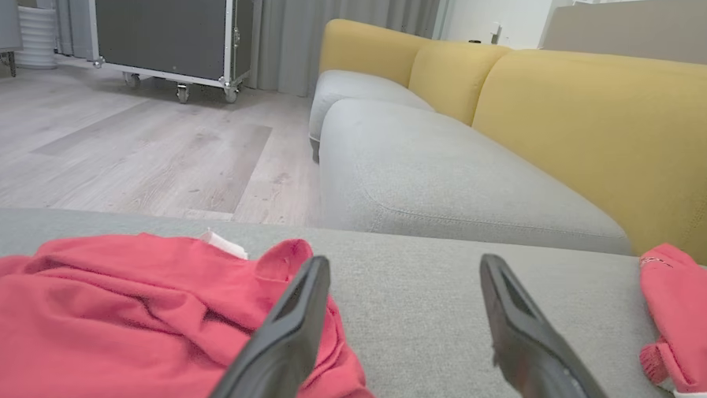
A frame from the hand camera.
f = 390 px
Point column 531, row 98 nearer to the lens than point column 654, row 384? Nope
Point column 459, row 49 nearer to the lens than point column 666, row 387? Nope
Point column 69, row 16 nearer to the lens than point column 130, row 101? Nope
